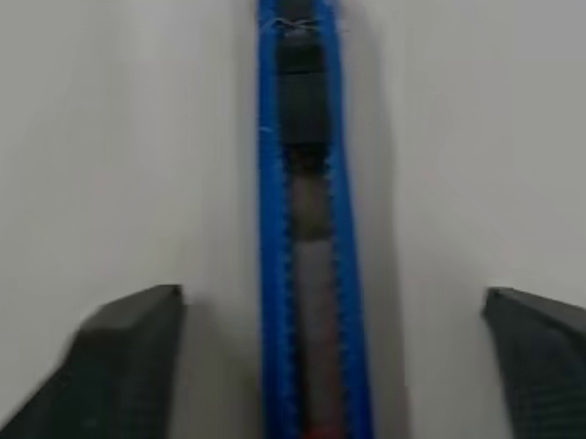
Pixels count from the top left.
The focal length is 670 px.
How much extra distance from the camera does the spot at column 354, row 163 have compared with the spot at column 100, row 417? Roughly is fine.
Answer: 0.04 metres
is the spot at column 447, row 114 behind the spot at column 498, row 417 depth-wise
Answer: yes
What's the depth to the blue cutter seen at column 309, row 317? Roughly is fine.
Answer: 0.09 metres
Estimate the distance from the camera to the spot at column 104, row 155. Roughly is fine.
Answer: 0.11 metres
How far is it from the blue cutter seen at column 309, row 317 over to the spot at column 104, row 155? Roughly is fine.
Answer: 0.04 metres
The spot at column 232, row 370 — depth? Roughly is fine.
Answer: 0.09 metres
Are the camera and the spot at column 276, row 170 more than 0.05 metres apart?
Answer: yes
